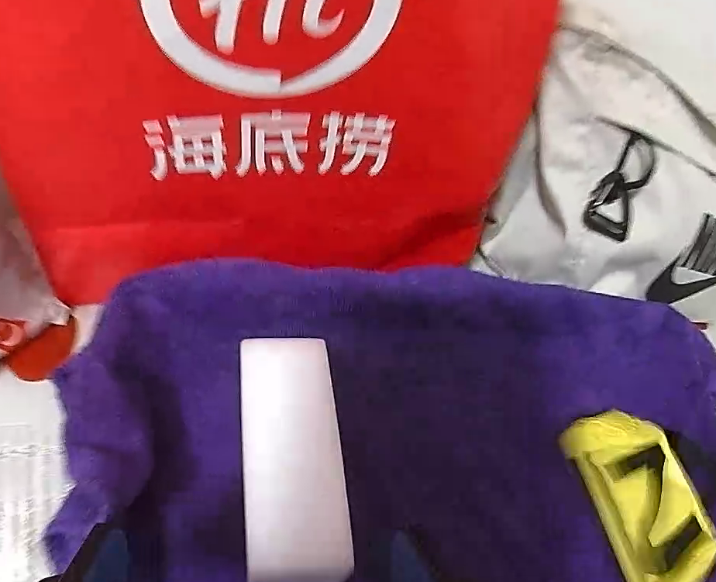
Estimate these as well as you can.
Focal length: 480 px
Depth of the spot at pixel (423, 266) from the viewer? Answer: about 23.1 centimeters
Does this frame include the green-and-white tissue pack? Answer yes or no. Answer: no
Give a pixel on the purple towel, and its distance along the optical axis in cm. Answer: (423, 430), 20.3 centimeters
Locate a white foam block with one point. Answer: (295, 465)
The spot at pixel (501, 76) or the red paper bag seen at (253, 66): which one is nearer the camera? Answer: the red paper bag seen at (253, 66)
